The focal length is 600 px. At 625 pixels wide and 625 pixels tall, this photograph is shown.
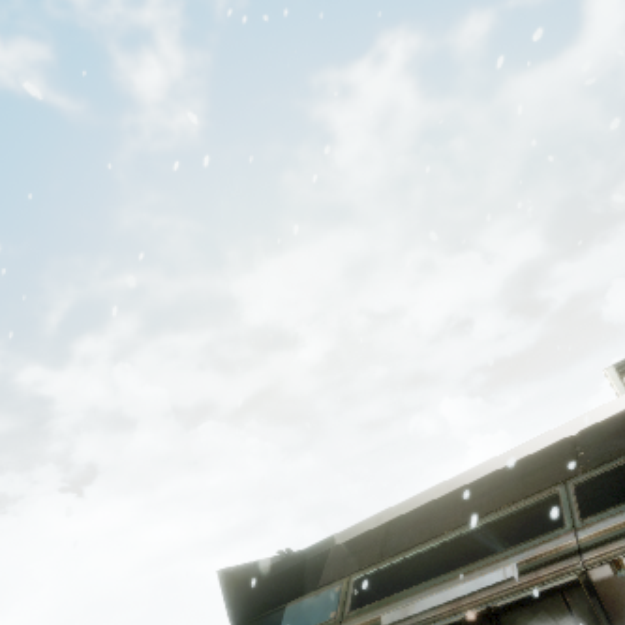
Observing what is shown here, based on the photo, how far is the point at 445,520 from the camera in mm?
9409

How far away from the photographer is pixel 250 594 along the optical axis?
12.0 meters

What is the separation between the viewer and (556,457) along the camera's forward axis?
8.80 metres

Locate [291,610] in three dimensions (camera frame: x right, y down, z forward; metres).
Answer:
(-0.28, 4.71, 9.38)

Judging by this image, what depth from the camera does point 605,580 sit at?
6080mm

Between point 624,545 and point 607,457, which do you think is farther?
point 607,457

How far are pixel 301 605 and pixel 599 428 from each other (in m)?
5.31

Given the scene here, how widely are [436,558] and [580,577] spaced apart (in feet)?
27.5

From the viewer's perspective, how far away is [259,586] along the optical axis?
12.0 meters

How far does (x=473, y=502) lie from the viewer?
9.31 metres

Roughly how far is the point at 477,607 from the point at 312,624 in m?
2.99

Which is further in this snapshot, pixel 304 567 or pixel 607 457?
pixel 304 567

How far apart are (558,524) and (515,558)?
6573 millimetres

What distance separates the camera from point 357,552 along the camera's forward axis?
34.4 ft

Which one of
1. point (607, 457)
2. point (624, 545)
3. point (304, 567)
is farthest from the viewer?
point (304, 567)

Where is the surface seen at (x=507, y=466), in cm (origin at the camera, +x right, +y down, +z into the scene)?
(319, 250, 948)

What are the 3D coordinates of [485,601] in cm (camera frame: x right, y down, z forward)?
(205, 339, 685)

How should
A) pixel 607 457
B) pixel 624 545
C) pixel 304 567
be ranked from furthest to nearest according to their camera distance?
pixel 304 567 > pixel 607 457 > pixel 624 545

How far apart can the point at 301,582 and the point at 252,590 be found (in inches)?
64.6

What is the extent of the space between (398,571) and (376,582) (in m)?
0.75

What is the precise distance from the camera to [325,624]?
337 inches

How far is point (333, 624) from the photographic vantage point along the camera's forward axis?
8.45 meters
